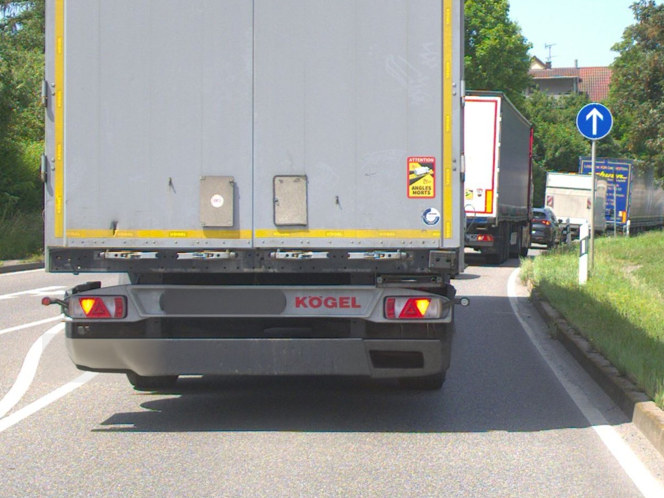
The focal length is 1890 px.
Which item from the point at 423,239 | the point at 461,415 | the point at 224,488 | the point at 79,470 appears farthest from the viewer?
the point at 461,415

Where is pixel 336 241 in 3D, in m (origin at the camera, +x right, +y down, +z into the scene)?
(0.03, -0.04, 11.32)

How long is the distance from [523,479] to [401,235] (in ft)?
6.31

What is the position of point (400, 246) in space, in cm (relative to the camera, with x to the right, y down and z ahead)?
(41, -2, 1152)

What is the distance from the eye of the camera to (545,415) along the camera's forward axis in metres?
12.6

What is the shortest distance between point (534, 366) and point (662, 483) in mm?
6662

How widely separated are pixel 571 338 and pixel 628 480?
9.72m

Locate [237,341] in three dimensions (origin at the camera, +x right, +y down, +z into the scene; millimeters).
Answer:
(-612, 597, 12321)

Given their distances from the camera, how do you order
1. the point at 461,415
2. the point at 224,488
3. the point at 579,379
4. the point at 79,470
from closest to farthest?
the point at 224,488, the point at 79,470, the point at 461,415, the point at 579,379

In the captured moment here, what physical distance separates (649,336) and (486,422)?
4996mm

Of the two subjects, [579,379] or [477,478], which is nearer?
[477,478]

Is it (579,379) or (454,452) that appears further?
(579,379)

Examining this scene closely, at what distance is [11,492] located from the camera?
958cm

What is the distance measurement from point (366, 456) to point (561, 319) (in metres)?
11.9

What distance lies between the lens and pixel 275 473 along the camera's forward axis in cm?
1013

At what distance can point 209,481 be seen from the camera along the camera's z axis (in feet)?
35.6

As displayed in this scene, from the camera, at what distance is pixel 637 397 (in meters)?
12.9

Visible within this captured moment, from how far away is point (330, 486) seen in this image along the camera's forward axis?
9637 mm

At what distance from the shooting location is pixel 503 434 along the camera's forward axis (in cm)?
1167

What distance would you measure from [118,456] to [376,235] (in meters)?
1.99

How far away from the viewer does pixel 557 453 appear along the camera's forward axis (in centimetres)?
1092

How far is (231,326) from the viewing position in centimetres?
1253
